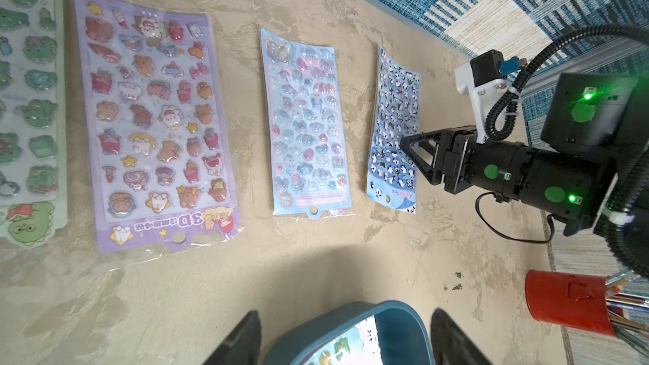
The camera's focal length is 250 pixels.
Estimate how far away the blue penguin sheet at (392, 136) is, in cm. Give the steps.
Actual size ≈ 21.2 cm
Endpoints: (390, 207), (396, 62)
Size in the image = √((396 − 390)² + (207 − 62)²) = 145 px
Depth = focal length × actual size / size in the image = 250 × 21.2 / 145 = 36.6 cm
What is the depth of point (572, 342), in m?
0.57
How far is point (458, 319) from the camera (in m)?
0.37
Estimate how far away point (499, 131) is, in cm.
26.9
